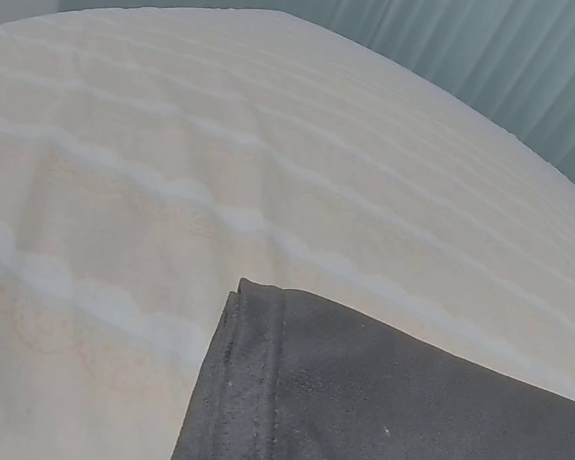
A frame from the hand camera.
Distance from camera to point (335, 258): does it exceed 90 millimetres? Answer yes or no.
Yes.
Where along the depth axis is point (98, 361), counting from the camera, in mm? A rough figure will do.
The distance from the camera to point (98, 361) is 94 millimetres.
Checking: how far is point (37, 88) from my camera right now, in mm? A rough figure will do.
The image puts point (37, 88) at a depth of 226 millimetres.
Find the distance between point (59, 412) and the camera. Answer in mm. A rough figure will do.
The camera's distance to point (59, 412) comes out to 78 millimetres.
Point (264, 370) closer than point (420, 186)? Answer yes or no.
Yes.
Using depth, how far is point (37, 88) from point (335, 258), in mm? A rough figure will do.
As the crow flies, point (37, 88) to point (335, 258) is 245 millimetres.
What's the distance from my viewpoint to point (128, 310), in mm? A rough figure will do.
From where the picture was taken, point (128, 310) is about 113 millimetres away.
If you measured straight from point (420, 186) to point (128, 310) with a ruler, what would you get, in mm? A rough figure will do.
Measured point to point, point (420, 186) and point (128, 310) are 259 millimetres apart.
